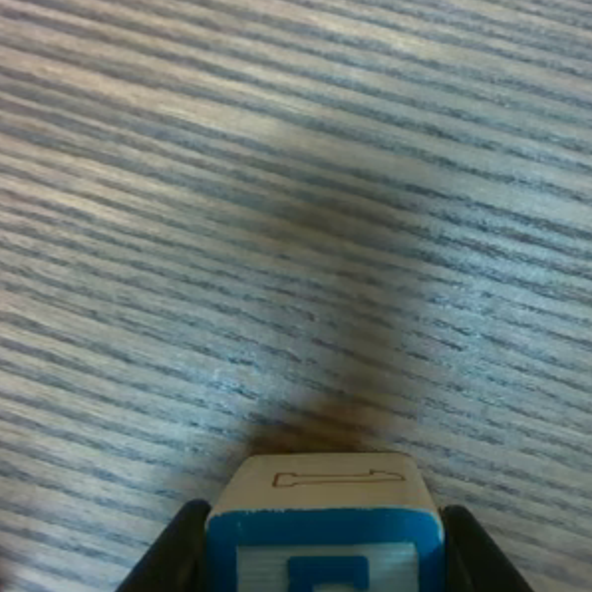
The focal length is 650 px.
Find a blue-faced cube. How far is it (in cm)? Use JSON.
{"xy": [324, 523], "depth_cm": 7.6}
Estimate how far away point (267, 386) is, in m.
0.113
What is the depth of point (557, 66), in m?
0.113
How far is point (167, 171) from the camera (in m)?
0.113
